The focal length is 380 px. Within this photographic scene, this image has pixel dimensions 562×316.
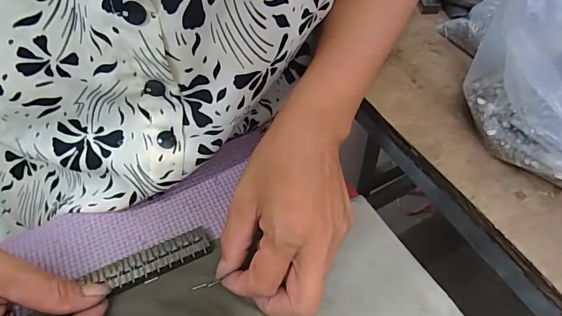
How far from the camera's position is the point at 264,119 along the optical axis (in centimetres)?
33.7

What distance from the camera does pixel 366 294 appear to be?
251 millimetres

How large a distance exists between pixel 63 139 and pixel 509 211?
12.00 inches

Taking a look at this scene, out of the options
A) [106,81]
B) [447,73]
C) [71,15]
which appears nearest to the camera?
[71,15]

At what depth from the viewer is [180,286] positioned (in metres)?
0.25

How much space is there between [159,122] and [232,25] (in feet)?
0.28

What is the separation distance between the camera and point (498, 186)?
0.28 meters

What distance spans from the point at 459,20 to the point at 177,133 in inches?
11.28

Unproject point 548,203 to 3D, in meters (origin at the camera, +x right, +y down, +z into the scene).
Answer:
(0.187, 0.032, 0.267)

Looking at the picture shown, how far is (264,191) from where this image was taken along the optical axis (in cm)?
22.0

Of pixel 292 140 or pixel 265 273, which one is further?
pixel 292 140

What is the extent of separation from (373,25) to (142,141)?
18.6cm

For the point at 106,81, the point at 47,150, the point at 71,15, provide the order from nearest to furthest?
the point at 71,15
the point at 106,81
the point at 47,150

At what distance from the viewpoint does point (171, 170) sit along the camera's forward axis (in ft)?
0.87

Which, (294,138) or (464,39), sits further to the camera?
(464,39)

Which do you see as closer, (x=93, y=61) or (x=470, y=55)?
(x=93, y=61)

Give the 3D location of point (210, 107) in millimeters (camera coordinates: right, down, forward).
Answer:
(-46, -33, 247)

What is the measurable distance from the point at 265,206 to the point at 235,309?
77 millimetres

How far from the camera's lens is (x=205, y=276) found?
25.5cm

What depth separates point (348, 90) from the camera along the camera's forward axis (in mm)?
265

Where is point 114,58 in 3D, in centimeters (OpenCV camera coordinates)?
(-9.4, -5.7, 21.5)

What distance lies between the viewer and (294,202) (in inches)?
8.29

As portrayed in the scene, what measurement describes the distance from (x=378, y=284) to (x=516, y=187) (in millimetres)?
124
